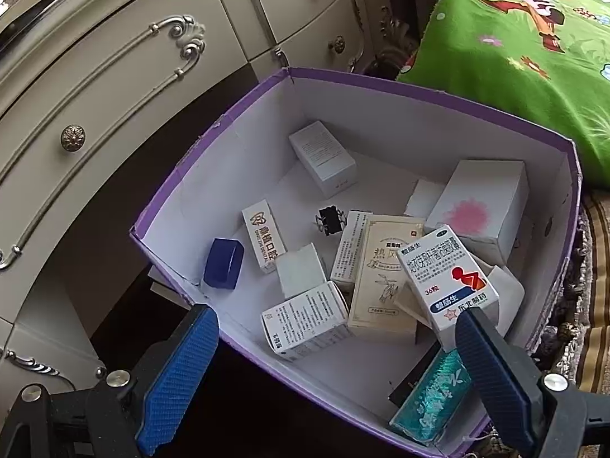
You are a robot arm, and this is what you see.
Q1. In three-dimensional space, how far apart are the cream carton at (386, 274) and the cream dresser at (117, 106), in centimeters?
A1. around 31.8cm

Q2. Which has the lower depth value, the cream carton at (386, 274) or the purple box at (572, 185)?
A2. the purple box

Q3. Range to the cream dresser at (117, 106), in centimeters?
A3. around 30.1cm

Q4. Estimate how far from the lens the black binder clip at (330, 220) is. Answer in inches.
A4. around 12.8in

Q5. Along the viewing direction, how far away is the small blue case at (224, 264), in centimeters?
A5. around 33.0cm

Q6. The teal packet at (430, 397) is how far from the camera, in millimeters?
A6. around 186mm

